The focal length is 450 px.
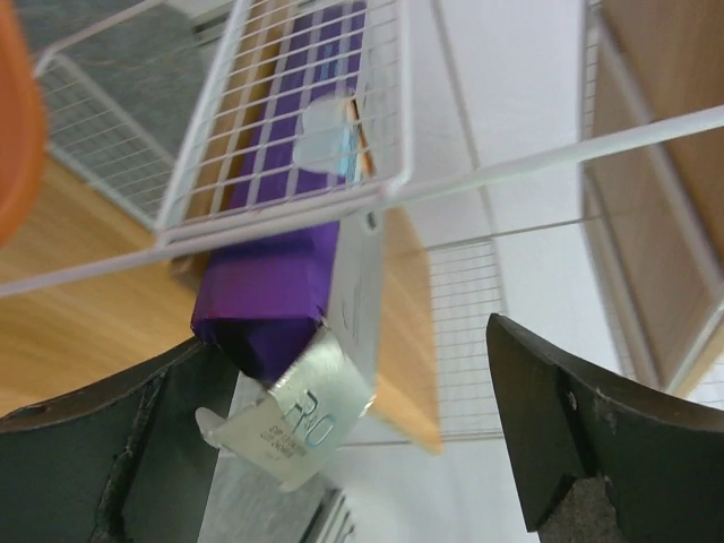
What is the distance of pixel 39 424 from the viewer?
64 millimetres

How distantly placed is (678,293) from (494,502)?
563 millimetres

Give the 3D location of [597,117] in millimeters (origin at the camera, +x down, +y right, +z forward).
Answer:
(-105, 154, 295)

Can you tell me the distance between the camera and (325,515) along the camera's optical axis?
0.685m

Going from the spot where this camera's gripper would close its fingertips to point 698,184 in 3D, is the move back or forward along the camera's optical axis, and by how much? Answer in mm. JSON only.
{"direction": "forward", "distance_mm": 21}

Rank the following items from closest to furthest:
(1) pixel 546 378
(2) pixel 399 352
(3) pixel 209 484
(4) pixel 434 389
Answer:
(1) pixel 546 378
(3) pixel 209 484
(2) pixel 399 352
(4) pixel 434 389

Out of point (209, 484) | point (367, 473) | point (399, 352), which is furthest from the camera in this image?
point (367, 473)

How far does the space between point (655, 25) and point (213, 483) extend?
51.8 cm

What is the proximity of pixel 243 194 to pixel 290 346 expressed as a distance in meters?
0.050

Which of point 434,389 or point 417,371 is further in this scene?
point 434,389

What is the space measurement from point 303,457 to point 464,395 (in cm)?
28.1

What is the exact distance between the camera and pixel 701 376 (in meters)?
0.216

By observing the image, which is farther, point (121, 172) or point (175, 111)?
point (175, 111)

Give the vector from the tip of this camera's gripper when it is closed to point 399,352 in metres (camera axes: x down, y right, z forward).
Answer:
(0.035, 0.023, 0.152)

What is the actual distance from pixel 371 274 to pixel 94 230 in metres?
0.318

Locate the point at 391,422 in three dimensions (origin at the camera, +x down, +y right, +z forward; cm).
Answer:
(9.2, 1.4, 27.2)

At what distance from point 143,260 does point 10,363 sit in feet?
0.778

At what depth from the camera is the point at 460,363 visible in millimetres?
389

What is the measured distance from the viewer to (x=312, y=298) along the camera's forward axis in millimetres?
110

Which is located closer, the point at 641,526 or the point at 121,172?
the point at 641,526

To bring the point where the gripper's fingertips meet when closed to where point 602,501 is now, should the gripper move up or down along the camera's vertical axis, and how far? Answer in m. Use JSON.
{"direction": "down", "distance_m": 0.022}

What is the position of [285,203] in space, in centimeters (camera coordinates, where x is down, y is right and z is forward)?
(-1.9, -2.3, 12.1)

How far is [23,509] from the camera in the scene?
58 millimetres

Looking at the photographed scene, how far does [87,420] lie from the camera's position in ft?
0.227

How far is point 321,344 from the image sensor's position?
4.29 inches

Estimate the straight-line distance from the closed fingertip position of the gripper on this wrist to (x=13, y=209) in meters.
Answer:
0.135

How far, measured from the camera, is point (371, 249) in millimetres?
152
